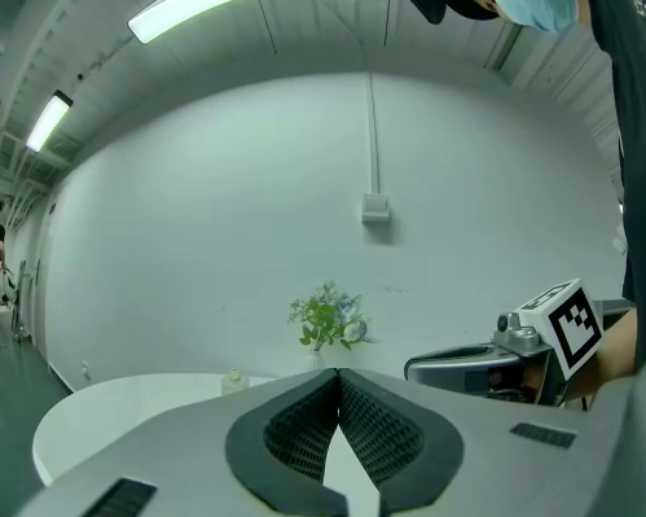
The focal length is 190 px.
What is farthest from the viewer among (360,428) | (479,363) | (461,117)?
(461,117)

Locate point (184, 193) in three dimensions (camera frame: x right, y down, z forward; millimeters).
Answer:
(-709, -340, 882)

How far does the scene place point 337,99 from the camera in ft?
2.824

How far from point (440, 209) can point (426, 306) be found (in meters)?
0.378

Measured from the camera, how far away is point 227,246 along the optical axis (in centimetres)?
76.2

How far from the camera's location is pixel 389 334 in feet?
1.984

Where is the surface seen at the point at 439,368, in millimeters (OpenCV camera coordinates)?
(100, 94, 136)

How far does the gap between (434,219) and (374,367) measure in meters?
0.580

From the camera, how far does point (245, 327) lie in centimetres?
68.0

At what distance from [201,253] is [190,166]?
53.5 centimetres

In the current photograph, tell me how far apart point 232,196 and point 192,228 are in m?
0.244

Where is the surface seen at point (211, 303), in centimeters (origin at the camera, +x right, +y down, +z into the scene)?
(-45.2, 17.7, 72.4)

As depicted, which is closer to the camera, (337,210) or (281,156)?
(337,210)

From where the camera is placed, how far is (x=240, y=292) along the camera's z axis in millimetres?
711

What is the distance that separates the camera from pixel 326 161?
0.776 meters

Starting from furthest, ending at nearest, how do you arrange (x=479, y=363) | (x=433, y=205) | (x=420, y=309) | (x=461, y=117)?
(x=461, y=117) > (x=433, y=205) > (x=420, y=309) > (x=479, y=363)

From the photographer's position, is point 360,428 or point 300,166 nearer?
point 360,428

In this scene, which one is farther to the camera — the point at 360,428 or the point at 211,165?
the point at 211,165

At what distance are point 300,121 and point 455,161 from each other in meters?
0.731

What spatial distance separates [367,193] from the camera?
2.188 feet

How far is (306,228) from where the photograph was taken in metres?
0.721

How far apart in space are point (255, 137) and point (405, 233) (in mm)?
832

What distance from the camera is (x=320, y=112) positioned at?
850 mm
